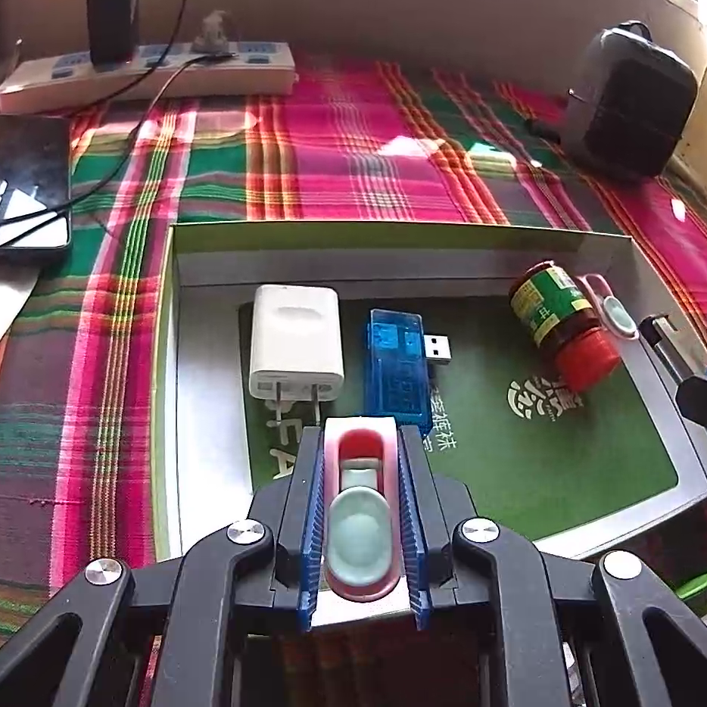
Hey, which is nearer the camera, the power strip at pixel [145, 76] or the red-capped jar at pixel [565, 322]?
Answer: The red-capped jar is in front.
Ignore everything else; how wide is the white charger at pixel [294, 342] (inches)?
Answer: Just about 1.3 inches.
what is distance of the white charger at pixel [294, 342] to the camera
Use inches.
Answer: About 6.4 inches from the camera.
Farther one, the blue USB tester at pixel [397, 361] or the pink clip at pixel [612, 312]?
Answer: The pink clip is farther.
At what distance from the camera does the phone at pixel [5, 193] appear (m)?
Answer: Its depth is about 0.188 metres.
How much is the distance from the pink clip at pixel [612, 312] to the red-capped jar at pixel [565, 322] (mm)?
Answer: Somewhere around 41 millimetres.
